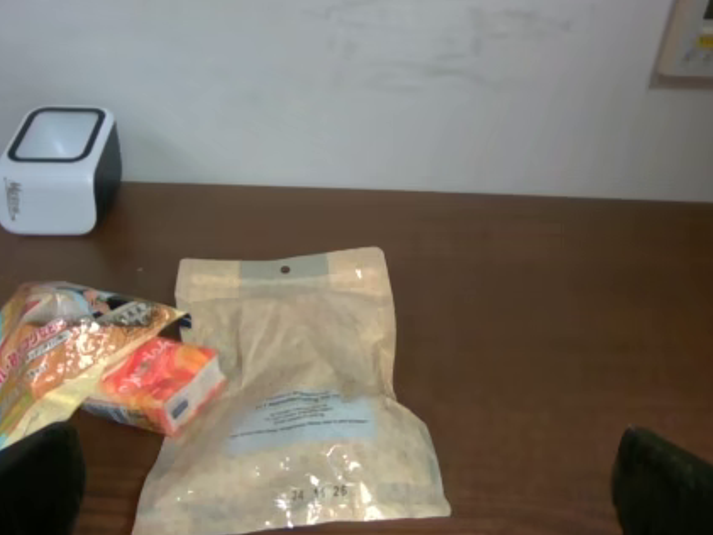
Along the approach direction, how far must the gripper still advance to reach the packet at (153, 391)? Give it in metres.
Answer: 0.164 m.
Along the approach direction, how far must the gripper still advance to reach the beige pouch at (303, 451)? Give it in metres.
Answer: 0.129 m.
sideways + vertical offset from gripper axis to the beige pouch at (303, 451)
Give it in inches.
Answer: Left 0.8 in, down 5.0 in.
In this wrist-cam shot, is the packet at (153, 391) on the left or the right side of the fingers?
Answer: Left.
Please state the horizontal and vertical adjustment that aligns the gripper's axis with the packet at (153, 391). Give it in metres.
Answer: Left 0.104 m, down 0.119 m.
